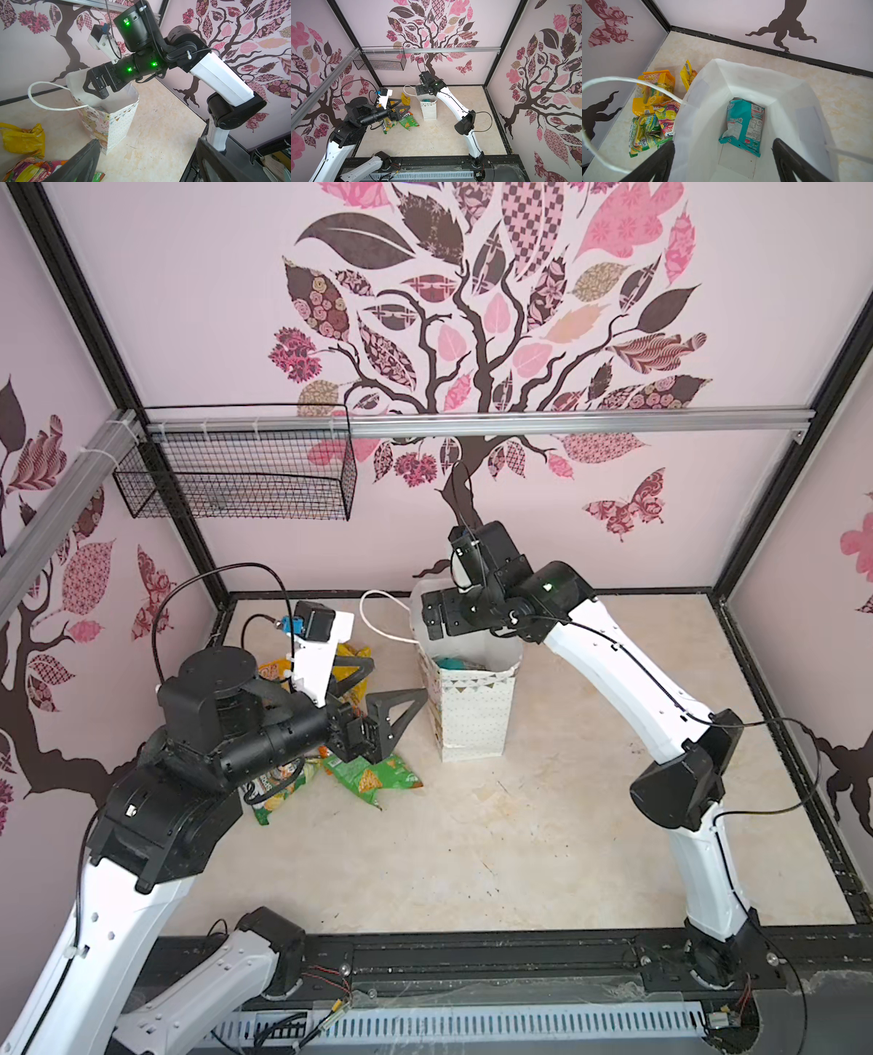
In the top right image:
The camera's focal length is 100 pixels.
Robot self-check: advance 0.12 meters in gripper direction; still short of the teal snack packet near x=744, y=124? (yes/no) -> yes
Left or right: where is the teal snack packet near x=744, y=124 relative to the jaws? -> right
